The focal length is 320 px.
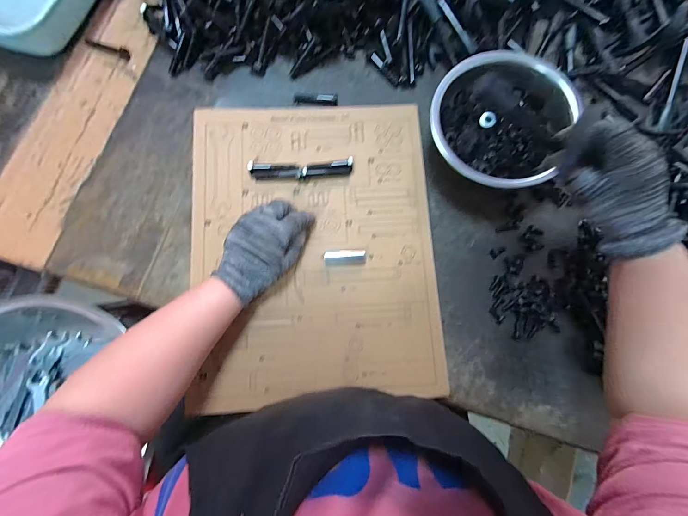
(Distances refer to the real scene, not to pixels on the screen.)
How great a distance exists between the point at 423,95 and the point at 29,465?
54.3 cm

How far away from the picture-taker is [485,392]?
0.39m

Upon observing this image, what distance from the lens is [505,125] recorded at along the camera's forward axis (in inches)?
17.00

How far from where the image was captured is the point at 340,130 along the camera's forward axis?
43.3 cm

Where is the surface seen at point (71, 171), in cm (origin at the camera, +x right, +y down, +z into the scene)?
(-35.5, -11.3, 41.7)

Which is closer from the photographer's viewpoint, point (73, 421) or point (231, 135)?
point (73, 421)

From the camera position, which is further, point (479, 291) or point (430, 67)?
point (430, 67)

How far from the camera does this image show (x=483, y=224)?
424 millimetres

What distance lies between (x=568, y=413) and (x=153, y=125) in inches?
25.47

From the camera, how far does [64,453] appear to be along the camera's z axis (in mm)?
213

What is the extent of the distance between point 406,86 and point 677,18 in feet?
1.16

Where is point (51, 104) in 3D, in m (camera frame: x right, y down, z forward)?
(-0.396, -0.207, 0.433)

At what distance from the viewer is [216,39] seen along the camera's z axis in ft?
1.42

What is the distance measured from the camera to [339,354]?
0.38m

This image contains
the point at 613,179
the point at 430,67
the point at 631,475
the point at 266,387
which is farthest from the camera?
the point at 430,67

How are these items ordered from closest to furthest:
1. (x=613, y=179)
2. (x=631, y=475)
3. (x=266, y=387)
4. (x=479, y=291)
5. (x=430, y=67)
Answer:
1. (x=631, y=475)
2. (x=613, y=179)
3. (x=266, y=387)
4. (x=479, y=291)
5. (x=430, y=67)

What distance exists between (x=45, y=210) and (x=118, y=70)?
8.46 inches

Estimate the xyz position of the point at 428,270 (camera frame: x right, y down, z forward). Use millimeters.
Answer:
(105, 15, 399)

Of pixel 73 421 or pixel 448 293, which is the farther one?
pixel 448 293

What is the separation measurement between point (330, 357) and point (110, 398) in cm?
21.1

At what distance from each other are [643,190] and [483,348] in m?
0.23

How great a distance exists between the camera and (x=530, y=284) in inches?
16.14

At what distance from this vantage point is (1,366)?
0.55m
